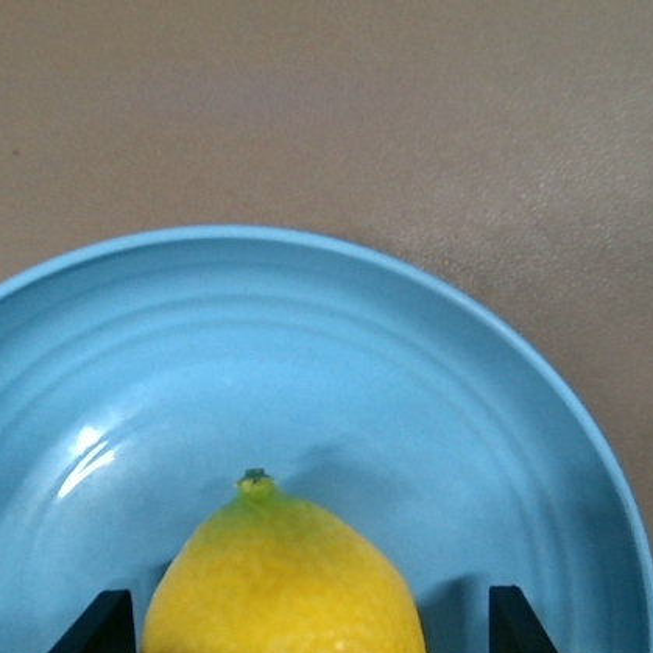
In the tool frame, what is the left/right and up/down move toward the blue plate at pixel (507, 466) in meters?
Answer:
0.048 right, then 0.040 up
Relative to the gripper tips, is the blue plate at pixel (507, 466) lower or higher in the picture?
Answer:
higher
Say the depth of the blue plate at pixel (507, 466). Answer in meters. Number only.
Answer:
0.145
